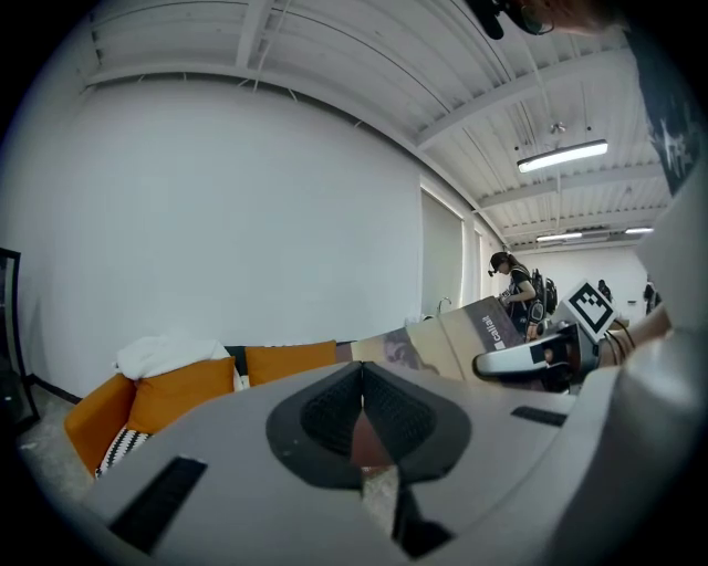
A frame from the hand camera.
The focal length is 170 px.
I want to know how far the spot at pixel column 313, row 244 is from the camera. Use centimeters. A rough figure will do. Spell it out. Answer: one hundred twelve centimetres
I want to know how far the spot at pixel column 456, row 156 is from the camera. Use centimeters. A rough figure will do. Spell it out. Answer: one hundred seventy-two centimetres
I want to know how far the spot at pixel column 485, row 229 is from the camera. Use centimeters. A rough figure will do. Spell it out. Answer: three hundred five centimetres
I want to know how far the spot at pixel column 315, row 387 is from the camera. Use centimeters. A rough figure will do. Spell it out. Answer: seven centimetres
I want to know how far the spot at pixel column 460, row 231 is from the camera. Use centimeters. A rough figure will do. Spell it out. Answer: two hundred sixty-six centimetres
